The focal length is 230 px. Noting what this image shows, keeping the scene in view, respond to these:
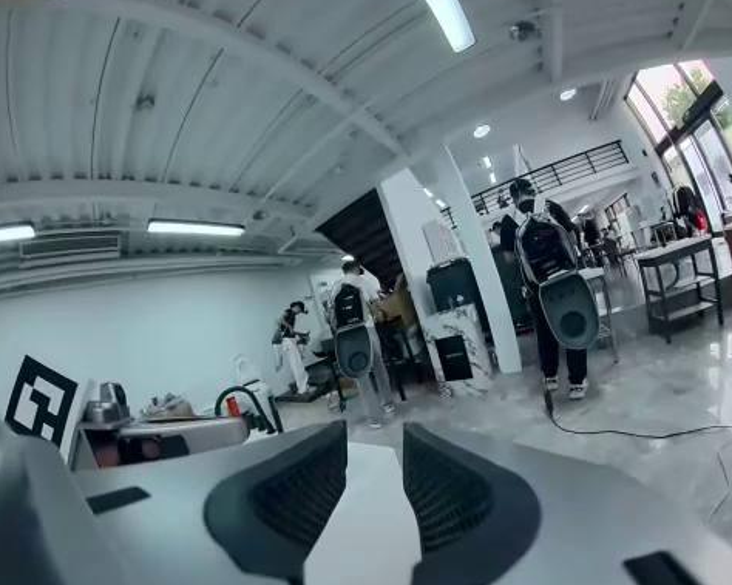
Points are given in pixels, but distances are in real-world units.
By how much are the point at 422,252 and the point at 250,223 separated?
3.747m

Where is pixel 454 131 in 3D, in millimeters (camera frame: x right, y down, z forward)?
(1383, -2497, 3131)

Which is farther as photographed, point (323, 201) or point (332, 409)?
point (323, 201)

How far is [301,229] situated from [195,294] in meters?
2.858

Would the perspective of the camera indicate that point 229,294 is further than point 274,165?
Yes

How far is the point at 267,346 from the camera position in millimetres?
5551

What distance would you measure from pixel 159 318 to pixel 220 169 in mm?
3181

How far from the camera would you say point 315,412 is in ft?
12.440

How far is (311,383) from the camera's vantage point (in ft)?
17.322

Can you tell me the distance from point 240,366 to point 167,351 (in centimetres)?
156.8

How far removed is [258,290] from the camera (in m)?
5.892

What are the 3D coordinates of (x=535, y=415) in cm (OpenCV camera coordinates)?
(166.2, 119.1, 183.9)

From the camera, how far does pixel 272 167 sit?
342.9cm

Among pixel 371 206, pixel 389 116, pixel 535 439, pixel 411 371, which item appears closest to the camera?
pixel 535 439

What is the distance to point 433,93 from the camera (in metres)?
2.733

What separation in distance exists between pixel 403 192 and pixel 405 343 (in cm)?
345.6

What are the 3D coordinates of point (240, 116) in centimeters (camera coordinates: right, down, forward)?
(-151.7, -217.2, 226.9)

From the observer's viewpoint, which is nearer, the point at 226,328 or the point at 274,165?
the point at 274,165

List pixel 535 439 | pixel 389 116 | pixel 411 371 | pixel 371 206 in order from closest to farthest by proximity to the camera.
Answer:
pixel 535 439 → pixel 389 116 → pixel 411 371 → pixel 371 206

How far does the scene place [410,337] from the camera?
4023mm

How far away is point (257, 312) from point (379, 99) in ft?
17.200

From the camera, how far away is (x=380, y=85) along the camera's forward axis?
2444 mm

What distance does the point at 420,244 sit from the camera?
4.956m
